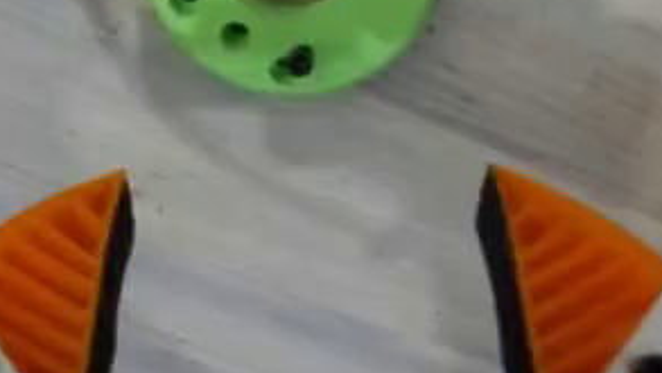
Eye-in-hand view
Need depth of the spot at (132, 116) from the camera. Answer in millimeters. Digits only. 295
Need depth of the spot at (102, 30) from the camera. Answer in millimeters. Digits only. 278
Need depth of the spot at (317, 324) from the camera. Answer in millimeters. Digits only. 347
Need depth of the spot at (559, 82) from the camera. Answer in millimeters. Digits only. 287
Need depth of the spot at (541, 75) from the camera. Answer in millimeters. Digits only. 286
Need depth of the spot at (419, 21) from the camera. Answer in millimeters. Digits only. 255
